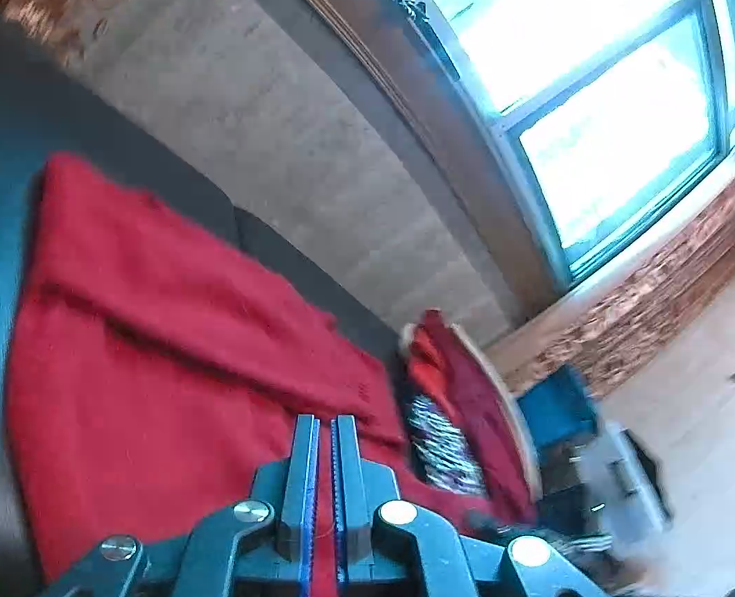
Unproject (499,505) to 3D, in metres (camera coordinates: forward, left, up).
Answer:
(0.616, -0.220, -0.332)

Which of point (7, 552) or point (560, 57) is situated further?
point (560, 57)

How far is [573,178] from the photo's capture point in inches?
43.91

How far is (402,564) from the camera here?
0.227ft

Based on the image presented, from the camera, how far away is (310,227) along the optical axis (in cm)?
89.2

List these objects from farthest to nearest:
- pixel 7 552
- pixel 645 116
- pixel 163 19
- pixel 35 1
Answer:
pixel 645 116 > pixel 163 19 > pixel 35 1 > pixel 7 552

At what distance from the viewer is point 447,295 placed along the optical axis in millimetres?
1159

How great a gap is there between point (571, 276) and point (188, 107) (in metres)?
1.195

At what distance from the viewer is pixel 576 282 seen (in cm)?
128.0

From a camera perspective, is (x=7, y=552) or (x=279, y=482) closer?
(x=279, y=482)

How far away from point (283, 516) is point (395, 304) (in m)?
1.052

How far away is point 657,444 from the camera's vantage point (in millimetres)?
1313

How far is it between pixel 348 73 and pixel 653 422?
1602mm

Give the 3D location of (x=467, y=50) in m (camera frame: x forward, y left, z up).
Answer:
(0.783, -0.220, 0.522)

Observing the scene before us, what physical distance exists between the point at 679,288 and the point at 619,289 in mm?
325

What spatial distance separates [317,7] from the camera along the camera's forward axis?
1.927 feet

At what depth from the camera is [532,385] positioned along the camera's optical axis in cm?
133.2

